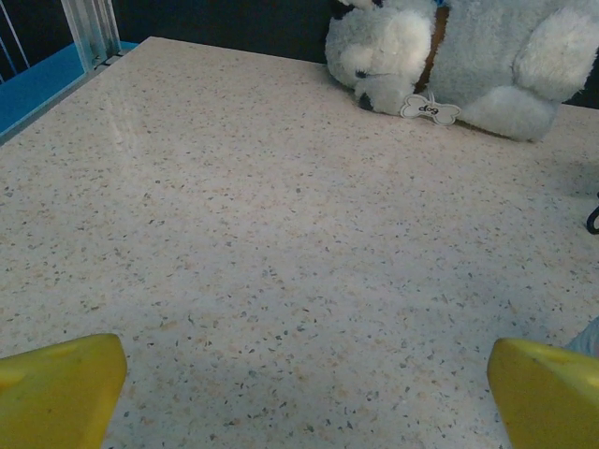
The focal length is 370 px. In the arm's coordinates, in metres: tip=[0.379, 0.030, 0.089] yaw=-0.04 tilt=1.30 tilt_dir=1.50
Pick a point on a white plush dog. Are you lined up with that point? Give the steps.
White plush dog: at (468, 56)
Going straight down, the gripper lands: below the picture
Offset right in the picture ≈ 0.140 m
Offset up in the picture ≈ 0.284 m
Picture right, in the arm's axes = (cos(yaw), sin(yaw)) = (cos(-0.04), sin(-0.04)) = (0.999, -0.040)
Picture up, in the arm's axes = (-sin(yaw), cos(yaw)) = (0.040, 0.999)
Move = offset right * picture right + offset up * picture up = 0.140 * (0.999, -0.040) + 0.284 * (0.040, 0.999) = (0.151, 0.278) m
Goal = tip + move = (0.379, 0.030) + (0.151, 0.278) = (0.530, 0.308) m
Length of the move = sqrt(0.151^2 + 0.278^2) = 0.316 m
Lined up (within 0.02 m)? 0.316 >= 0.02, so no
